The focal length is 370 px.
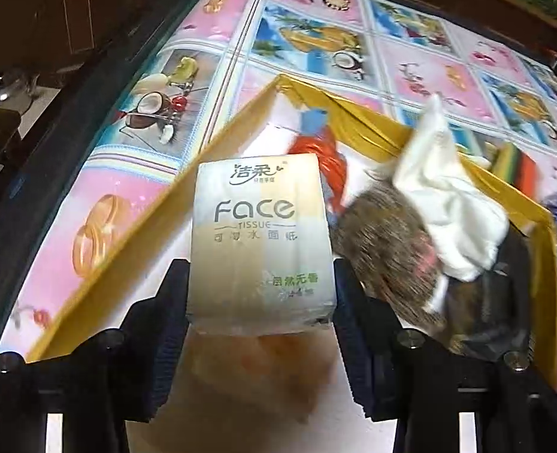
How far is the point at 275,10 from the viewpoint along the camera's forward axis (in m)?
0.367

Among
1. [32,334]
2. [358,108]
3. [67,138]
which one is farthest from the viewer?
[358,108]

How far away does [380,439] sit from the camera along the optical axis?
153 mm

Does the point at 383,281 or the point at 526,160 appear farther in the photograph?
the point at 526,160

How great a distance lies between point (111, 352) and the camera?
3.03 inches

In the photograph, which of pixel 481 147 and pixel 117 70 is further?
pixel 481 147

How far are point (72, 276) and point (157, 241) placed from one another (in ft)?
0.164

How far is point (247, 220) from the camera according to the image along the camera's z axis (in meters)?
0.119

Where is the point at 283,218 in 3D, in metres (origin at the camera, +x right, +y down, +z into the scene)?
(0.002, -0.003, 0.119)

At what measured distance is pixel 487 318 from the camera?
0.176 m

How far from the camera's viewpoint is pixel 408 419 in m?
0.062

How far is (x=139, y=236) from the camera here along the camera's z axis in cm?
16.3

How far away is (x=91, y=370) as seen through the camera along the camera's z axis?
71 millimetres

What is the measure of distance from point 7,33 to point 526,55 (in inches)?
64.47

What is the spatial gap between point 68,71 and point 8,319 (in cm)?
138.4

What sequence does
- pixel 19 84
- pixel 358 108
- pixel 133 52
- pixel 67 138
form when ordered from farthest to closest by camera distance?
pixel 19 84, pixel 133 52, pixel 358 108, pixel 67 138

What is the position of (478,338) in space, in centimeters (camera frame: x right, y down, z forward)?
(10.1, 6.0, 16.3)

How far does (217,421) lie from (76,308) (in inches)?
3.08

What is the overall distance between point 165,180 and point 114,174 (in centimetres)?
3.3

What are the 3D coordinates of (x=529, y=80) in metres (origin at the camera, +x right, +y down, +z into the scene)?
(0.398, -0.210, 0.448)

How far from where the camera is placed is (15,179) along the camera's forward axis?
0.189 metres

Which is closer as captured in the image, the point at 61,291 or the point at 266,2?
the point at 61,291

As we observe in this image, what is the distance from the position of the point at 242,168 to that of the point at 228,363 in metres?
0.091
